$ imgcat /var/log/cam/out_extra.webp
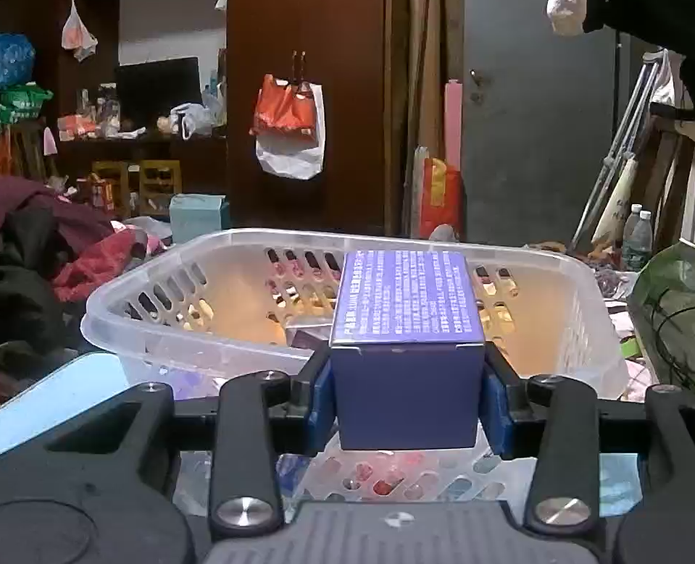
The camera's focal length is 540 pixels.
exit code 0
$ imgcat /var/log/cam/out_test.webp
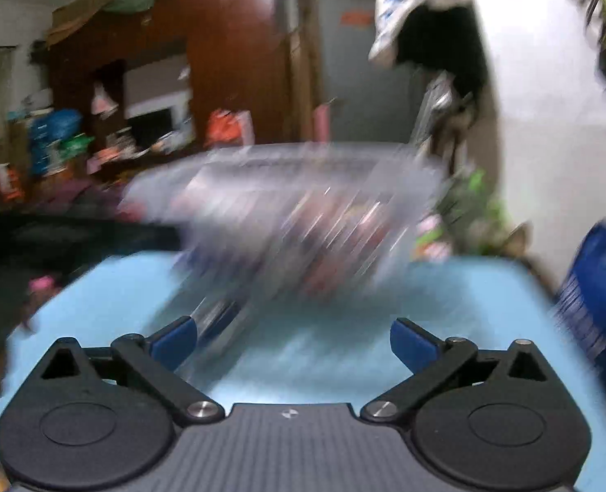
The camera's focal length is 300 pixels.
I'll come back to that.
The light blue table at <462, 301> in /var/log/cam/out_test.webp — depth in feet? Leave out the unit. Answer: 0.9
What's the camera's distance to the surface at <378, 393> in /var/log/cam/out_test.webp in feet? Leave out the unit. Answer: 0.6
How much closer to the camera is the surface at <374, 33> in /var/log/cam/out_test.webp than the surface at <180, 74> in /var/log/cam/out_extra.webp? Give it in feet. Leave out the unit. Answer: 2.3
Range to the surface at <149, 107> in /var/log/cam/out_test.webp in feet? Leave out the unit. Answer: 9.1
